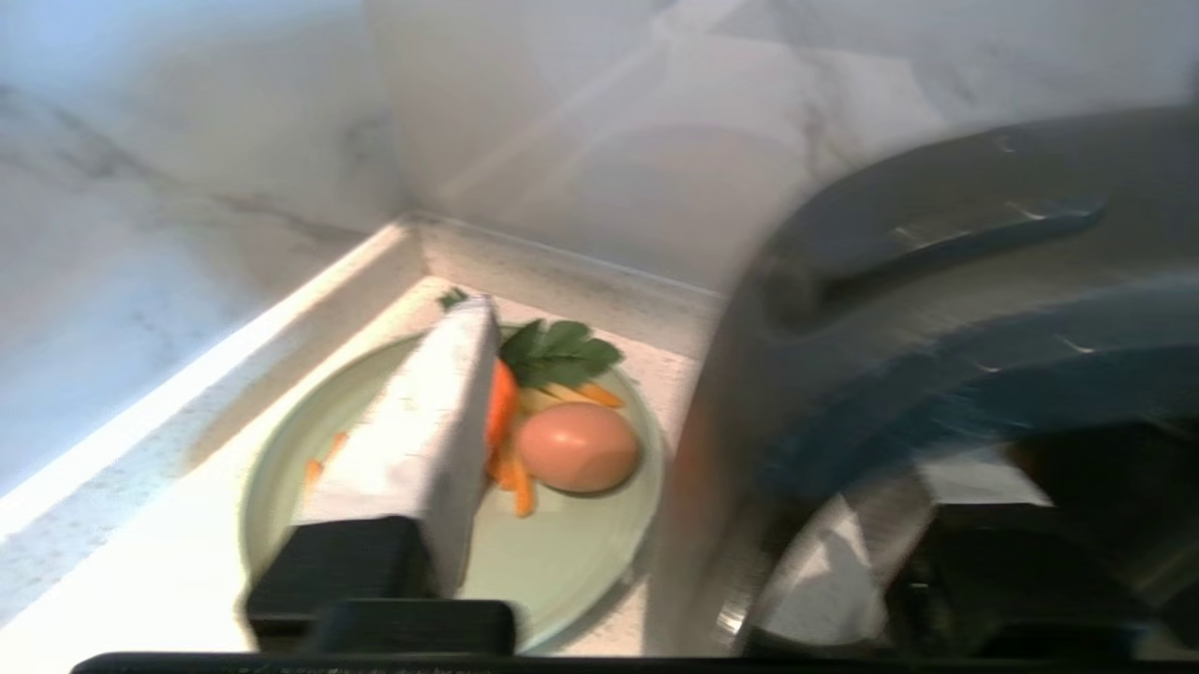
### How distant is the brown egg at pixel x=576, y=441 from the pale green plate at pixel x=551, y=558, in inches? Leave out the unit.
2.2

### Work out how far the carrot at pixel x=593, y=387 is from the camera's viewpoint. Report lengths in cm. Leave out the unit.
34.6

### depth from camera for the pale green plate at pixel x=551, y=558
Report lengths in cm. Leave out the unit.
28.6

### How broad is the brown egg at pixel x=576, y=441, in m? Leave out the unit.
0.061

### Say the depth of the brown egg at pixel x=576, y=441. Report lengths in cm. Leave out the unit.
29.5

